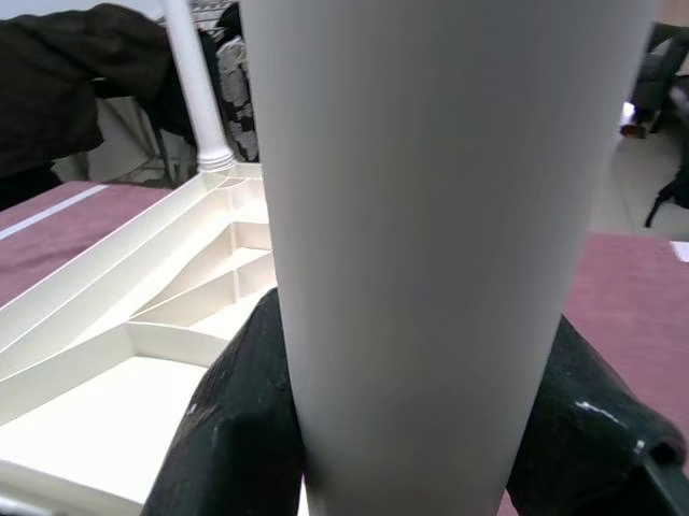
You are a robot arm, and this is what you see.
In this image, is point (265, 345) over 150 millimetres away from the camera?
Nope

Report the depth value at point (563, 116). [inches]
About 1.9 inches

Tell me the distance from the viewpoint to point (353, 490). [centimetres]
About 6.2 centimetres

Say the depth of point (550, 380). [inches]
About 2.3 inches

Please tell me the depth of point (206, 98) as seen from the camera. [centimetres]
About 58.0 centimetres

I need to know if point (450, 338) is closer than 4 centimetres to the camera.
Nope

